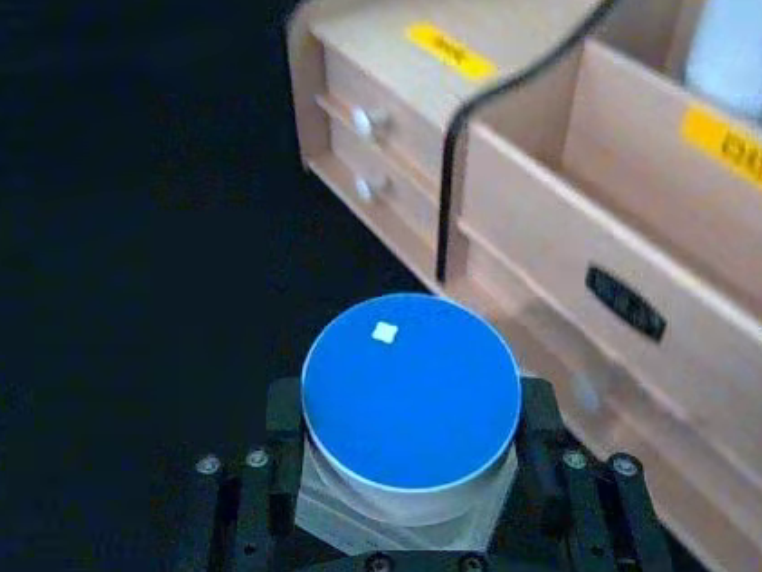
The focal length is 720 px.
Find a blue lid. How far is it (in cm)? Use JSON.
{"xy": [411, 399], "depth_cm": 15.3}
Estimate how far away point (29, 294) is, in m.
0.319
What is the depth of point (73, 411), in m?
0.275
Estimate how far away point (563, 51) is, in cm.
27.0
